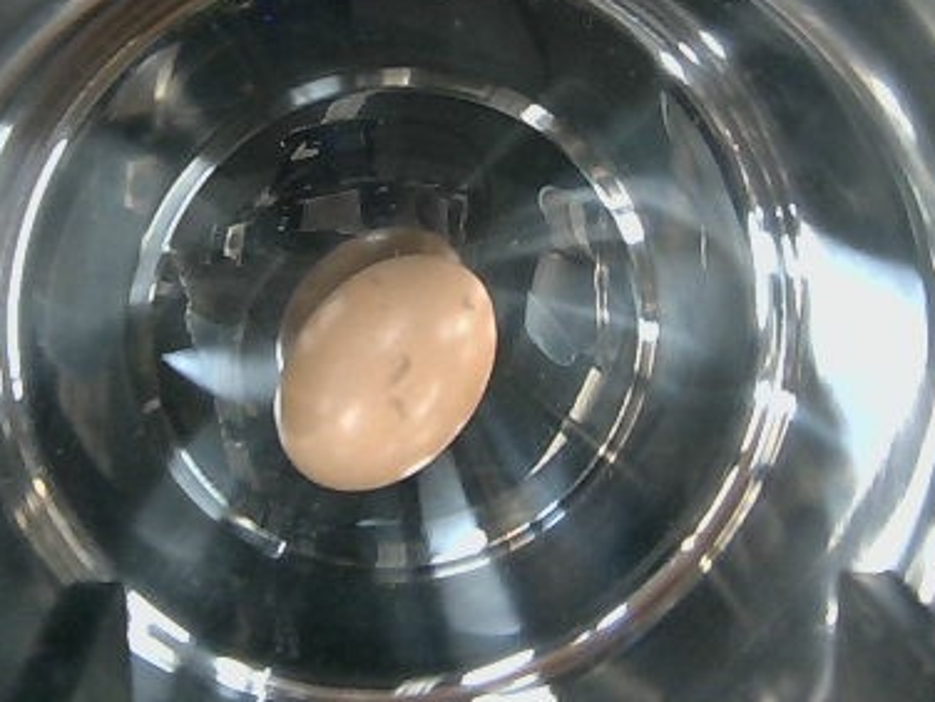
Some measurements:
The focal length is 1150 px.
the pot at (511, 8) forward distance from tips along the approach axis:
0.15 meters
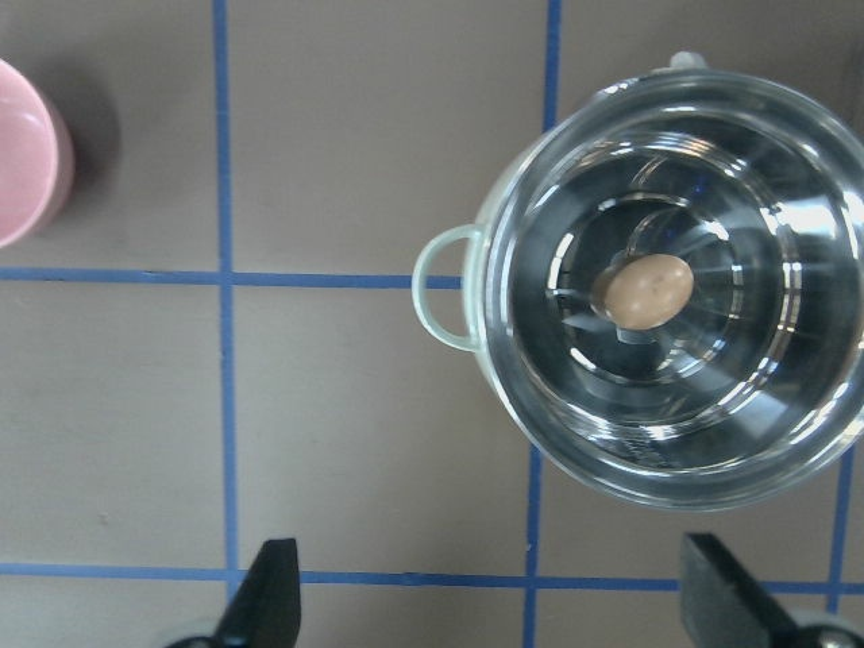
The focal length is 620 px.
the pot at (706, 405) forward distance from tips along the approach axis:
0.27 meters
